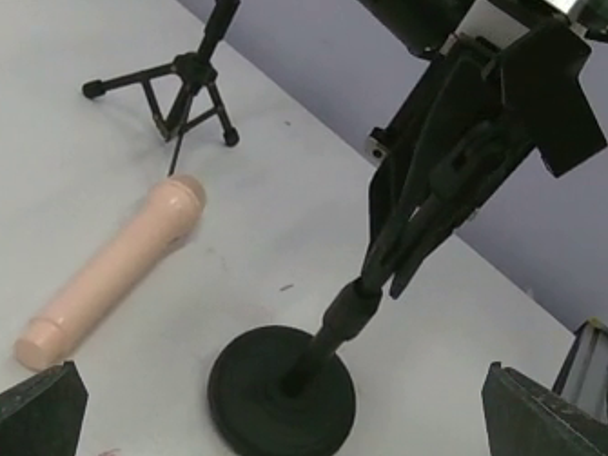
<question>From this vantage point, how far off is the black stand at (x=191, y=68) in centimetres? Digits only.</question>
<answer>64.2</answer>
<question>Tell me how wide the peach microphone at (x=175, y=204) is. Use centimetres. Digits only.</question>
<answer>3.5</answer>
